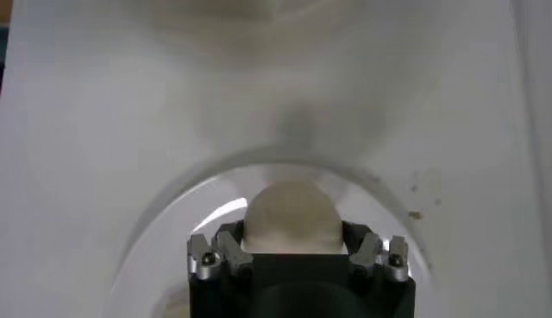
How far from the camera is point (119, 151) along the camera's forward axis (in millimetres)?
322

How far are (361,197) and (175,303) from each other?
0.779 ft

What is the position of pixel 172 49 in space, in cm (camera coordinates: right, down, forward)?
(-13.0, -13.5, 34.5)

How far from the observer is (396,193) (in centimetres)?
34.3

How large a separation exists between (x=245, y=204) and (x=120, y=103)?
19.0 centimetres

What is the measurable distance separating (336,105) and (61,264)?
1.175 feet

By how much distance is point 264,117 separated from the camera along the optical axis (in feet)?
1.124

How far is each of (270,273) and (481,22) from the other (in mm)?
447

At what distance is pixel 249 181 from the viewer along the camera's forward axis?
1.024 ft

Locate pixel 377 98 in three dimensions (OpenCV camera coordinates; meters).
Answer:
(0.125, -0.079, 0.359)

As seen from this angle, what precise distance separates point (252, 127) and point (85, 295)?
0.255m

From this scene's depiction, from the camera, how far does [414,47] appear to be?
374mm

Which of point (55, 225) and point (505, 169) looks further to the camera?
point (505, 169)

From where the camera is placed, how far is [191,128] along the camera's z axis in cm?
33.3

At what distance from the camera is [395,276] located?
14.7 centimetres

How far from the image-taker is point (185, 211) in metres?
0.300

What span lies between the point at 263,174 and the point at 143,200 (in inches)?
5.44

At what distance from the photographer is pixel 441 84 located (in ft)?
1.208

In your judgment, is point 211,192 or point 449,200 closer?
point 211,192

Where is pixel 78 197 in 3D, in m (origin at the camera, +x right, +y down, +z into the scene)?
(-0.224, 0.041, 0.311)
